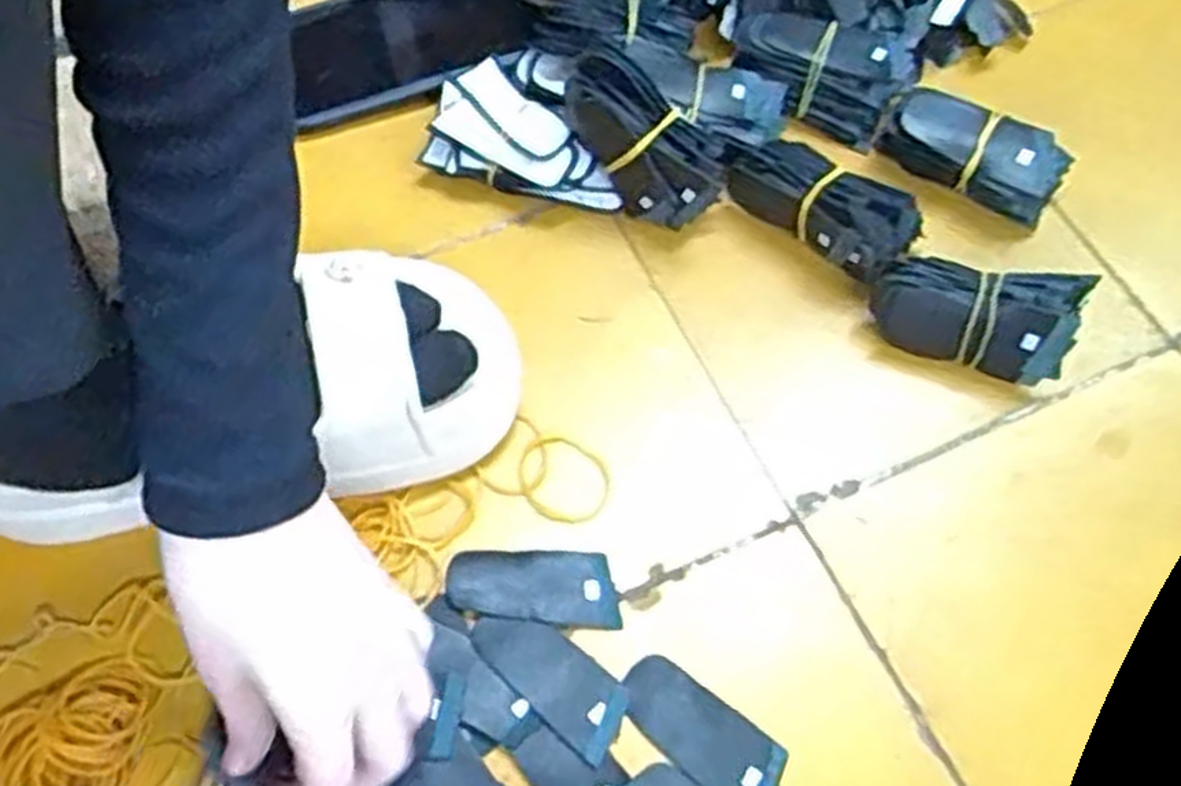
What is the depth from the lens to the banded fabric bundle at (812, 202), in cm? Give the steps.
Edge pixels: (744, 150), (907, 251)
Real size across the view ~ 9.3 cm
Size in the image = sqrt((907 - 744)**2 + (251 - 150)**2) = 192 px
Focal length ~ 1090 px
Distance from the camera = focal length * real size / size in the image = 1090 * 9.3 / 192 = 52.8 cm
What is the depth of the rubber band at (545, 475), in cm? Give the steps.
Edge pixels: (520, 480), (611, 480)
Real size across the view ~ 4.2 cm
Size in the image = 611 - 520 = 91 px
Distance from the camera = focal length * real size / size in the image = 1090 * 4.2 / 91 = 50.3 cm
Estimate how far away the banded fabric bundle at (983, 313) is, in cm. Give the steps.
Edge pixels: (868, 304), (1080, 327)
Real size across the view ~ 9.7 cm
Size in the image = sqrt((1080 - 868)**2 + (327 - 304)**2) = 213 px
Distance from the camera = focal length * real size / size in the image = 1090 * 9.7 / 213 = 49.6 cm
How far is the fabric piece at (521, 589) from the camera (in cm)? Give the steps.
Edge pixels: (443, 591), (619, 595)
Real size across the view ~ 7.6 cm
Size in the image = sqrt((619 - 443)**2 + (595 - 591)**2) = 176 px
Distance from the camera = focal length * real size / size in the image = 1090 * 7.6 / 176 = 47.1 cm
